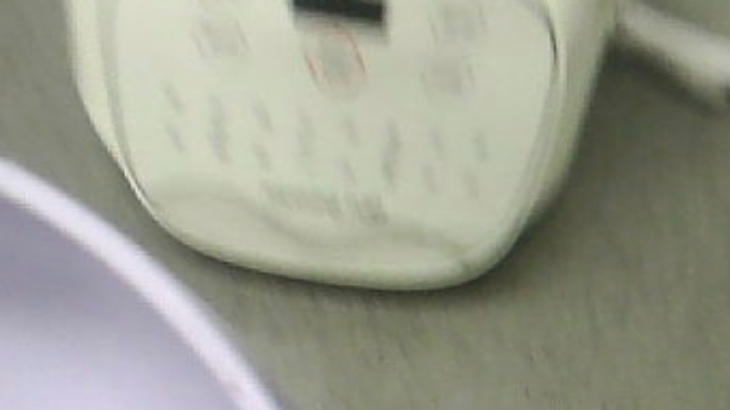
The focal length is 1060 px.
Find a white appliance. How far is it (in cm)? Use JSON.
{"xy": [338, 76], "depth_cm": 34.7}
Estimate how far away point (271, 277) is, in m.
0.453
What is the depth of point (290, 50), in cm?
34.2
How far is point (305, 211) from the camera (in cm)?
39.0
